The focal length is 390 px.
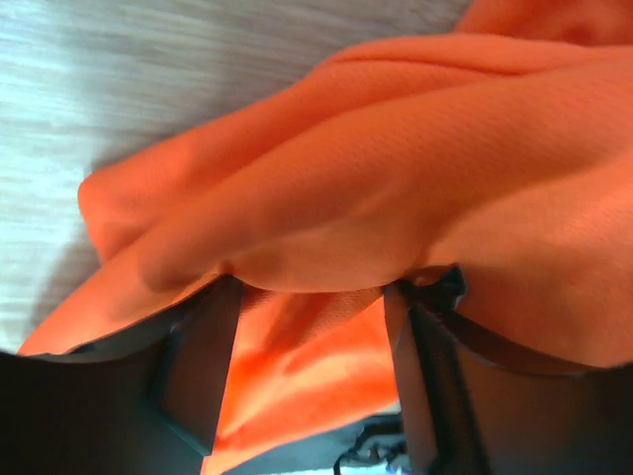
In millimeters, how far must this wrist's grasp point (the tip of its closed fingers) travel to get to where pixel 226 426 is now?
96

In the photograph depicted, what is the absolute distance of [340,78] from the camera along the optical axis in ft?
0.322

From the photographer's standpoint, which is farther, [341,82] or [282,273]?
[282,273]

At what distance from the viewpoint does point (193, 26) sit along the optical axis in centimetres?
9.1

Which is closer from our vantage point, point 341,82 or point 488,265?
point 341,82

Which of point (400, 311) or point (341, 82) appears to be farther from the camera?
point (400, 311)

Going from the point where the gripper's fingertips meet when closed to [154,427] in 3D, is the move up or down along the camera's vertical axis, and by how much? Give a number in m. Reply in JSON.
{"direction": "down", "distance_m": 0.019}

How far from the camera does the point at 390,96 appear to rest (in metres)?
0.098

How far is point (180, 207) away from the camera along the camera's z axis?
11.5 centimetres

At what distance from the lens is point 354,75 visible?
98mm

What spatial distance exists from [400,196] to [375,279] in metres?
0.039

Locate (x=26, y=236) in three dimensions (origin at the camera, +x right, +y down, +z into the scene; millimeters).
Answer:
(-96, 0, 126)

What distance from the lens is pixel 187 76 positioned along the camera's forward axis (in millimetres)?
99

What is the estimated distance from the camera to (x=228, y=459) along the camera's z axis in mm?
216

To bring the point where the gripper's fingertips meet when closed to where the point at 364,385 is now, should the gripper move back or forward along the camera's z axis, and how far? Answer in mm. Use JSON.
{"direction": "forward", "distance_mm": 72}

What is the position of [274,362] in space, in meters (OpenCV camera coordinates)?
(-0.019, 0.055, 0.169)

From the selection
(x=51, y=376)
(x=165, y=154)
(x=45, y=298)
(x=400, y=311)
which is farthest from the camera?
(x=45, y=298)

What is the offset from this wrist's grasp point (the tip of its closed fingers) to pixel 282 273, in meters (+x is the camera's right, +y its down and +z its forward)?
(-0.009, -0.006, -0.019)

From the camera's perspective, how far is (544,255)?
113 mm

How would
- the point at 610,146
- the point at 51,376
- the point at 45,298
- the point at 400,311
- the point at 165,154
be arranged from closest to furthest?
the point at 51,376
the point at 610,146
the point at 165,154
the point at 400,311
the point at 45,298

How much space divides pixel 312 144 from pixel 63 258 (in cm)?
10.1

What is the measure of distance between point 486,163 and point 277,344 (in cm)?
11.3

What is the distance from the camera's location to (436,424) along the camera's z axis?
88 millimetres

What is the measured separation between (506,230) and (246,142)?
7.7 cm

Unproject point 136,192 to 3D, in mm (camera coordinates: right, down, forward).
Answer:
(-52, -13, 110)

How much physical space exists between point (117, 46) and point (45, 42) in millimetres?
16

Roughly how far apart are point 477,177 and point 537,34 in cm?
4.4
